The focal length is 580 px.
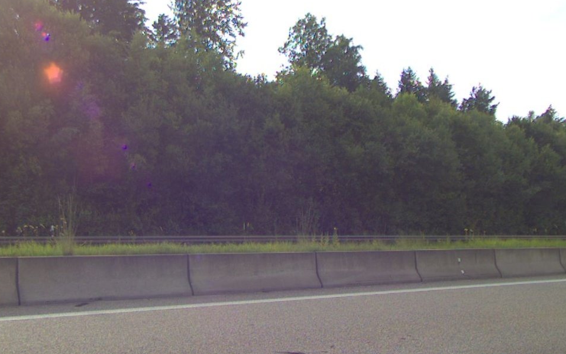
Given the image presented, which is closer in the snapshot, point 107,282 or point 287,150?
point 107,282

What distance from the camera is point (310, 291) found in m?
12.1

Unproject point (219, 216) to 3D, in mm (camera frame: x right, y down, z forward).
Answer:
(-4234, 2477, 38400)

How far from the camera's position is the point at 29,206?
29.5 m

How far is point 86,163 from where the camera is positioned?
3207 cm

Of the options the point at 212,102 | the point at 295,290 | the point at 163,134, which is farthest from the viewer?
the point at 212,102

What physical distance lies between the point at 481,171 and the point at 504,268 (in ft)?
130

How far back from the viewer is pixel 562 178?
61281 millimetres

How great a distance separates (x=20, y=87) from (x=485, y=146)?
134ft

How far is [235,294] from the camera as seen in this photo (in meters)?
11.3

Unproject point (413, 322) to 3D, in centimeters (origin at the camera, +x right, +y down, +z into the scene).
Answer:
(186, 206, 888)

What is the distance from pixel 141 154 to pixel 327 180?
1662cm

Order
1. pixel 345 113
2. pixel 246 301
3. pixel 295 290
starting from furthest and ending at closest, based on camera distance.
pixel 345 113
pixel 295 290
pixel 246 301

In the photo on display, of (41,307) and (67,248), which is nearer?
(41,307)

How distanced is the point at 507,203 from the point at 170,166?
36.2 meters

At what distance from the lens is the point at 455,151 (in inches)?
2229

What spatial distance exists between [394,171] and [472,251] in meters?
32.1

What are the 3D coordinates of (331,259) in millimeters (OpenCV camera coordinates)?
(1113, 1923, 14370)

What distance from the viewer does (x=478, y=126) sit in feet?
195

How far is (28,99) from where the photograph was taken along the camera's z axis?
3358 centimetres

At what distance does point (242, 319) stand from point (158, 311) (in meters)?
1.45

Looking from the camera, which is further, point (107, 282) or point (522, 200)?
point (522, 200)

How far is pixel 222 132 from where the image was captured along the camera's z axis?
37.5 m
